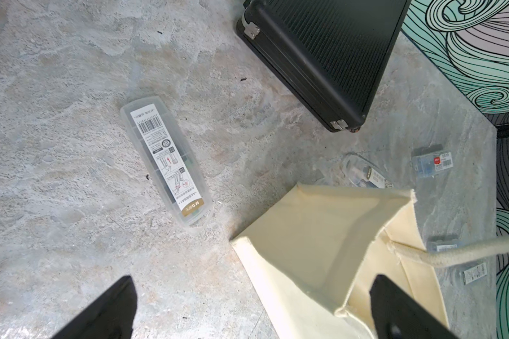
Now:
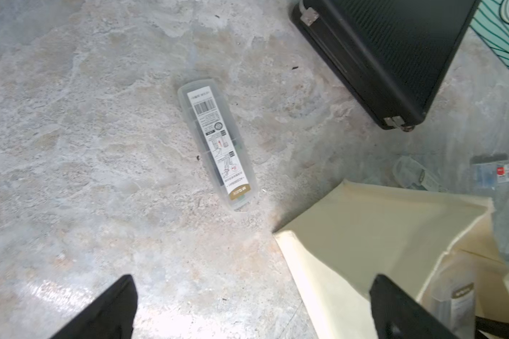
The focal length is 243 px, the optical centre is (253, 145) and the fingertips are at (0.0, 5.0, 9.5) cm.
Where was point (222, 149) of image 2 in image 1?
[172, 166]
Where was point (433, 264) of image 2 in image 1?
[364, 254]
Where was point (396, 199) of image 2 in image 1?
[340, 197]
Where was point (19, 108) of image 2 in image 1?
out of view
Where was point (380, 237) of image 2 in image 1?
[324, 238]
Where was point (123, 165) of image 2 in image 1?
[63, 193]
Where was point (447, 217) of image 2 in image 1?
[378, 209]
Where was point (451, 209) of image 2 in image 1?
[382, 202]
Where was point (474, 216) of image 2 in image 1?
[399, 207]
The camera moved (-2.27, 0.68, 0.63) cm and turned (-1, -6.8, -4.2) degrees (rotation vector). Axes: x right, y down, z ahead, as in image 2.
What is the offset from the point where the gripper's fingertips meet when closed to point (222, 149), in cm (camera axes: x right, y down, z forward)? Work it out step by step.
Match in image 1: (172, 166)
Lens distortion: small
With the camera's turn undone = (172, 166) rotated by (1, 6.8, 4.2) degrees = (202, 156)
Disparity in x = 202 - 222 = -20 px
Pixels from centre = 202 - 253 = -51 px
Depth = (focal length × move right - pixels from centre × move ahead) / disparity = (243 × (-2.27) - (-51) × 0.63) / (-20) = (-551.61 - (-32.13)) / (-20) = -519.48 / (-20) = 26.0 cm
Right of the camera = (x - centre x) × depth / focal length = (222 - 253) × 26.0 / 243 = -3.3 cm
Down from the camera = (y - centre y) × depth / focal length = (149 - 145) × 26.0 / 243 = 0.4 cm
Offset = (right, down, depth) - fingertips = (-3.3, 0.4, 26.0) - (0.0, 5.0, 9.5) = (-3.3, -4.6, 16.5) cm
Would the fingertips close on that exact spot? no
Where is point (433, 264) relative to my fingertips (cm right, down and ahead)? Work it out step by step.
Match in image 1: (364, 254)
Lens distortion: small
With the camera's turn undone = (364, 254) rotated by (1, 6.8, 4.2) degrees = (391, 265)
Disparity in x = 391 - 433 = -42 px
Pixels from centre = 391 - 253 = 138 px
Depth = (focal length × move right - pixels from centre × move ahead) / disparity = (243 × (-2.27) - 138 × 0.63) / (-42) = (-551.61 - 86.94) / (-42) = -638.55 / (-42) = 15.2 cm
Right of the camera ≈ 11.4 cm
Down from the camera ≈ 7.0 cm
Offset = (right, down, depth) - fingertips = (11.4, 7.0, 15.2) - (0.0, 5.0, 9.5) = (11.4, 2.0, 5.7) cm
Would the fingertips close on that exact spot? no
